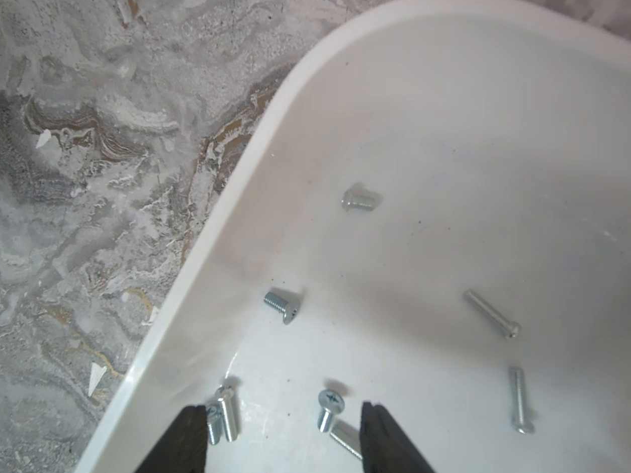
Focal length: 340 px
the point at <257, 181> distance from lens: 0.105 meters.
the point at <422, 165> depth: 0.153 meters.
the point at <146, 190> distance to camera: 0.177 meters.
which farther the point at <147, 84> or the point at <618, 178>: The point at <147, 84>.
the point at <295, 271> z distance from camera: 0.161 meters.
